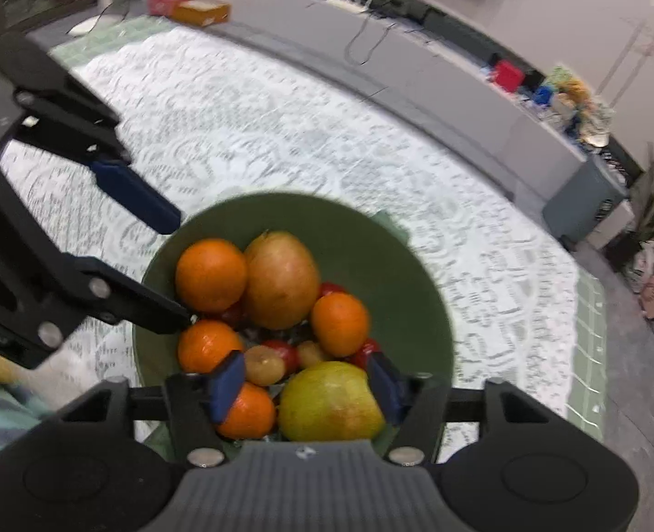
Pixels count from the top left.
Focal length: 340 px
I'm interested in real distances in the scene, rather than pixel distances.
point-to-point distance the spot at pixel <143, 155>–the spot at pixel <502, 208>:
18.8 in.
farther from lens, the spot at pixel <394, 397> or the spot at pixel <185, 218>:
The spot at pixel <185, 218>.
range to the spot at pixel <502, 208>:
18.1 in.
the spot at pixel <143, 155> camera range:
12.4 in.
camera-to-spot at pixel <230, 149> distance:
14.0 in.
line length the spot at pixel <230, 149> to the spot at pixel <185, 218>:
4.4 in.
